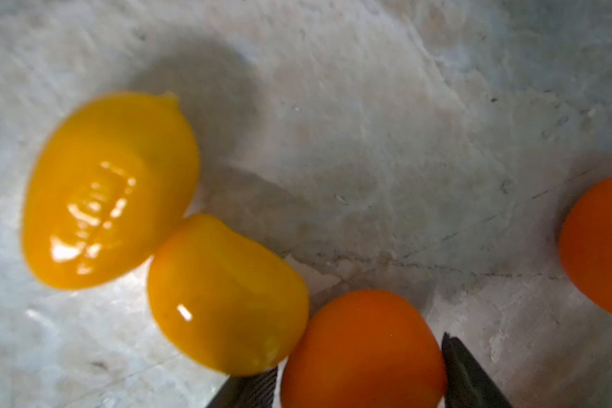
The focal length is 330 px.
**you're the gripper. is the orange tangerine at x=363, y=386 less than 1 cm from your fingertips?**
No.

